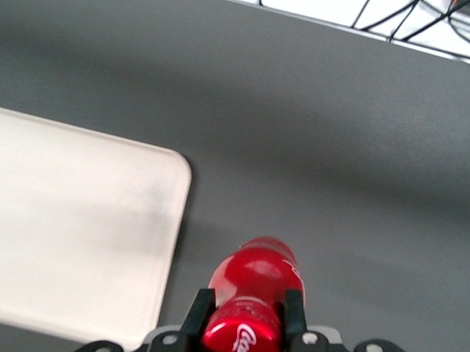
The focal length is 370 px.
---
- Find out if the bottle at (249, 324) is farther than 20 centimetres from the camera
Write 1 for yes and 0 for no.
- 0
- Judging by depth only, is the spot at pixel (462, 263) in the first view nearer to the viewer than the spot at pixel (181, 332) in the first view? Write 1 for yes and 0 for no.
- 0
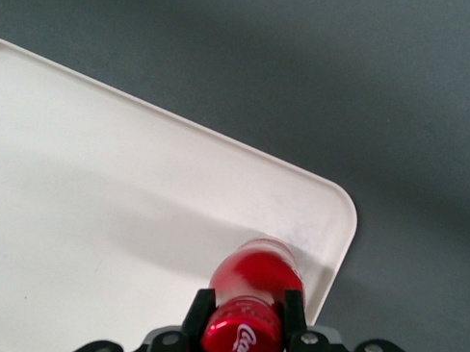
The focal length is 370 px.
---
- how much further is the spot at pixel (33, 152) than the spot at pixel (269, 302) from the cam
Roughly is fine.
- around 21 centimetres
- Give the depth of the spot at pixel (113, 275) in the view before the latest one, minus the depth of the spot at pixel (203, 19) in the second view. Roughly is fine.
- 16 centimetres
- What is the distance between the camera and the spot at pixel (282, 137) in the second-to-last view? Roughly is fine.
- around 47 centimetres
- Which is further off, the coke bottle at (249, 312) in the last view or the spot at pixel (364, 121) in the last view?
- the spot at pixel (364, 121) in the last view
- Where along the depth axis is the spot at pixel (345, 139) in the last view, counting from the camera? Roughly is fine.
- around 31 centimetres
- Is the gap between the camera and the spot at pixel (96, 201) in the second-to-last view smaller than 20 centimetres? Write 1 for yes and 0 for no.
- 0
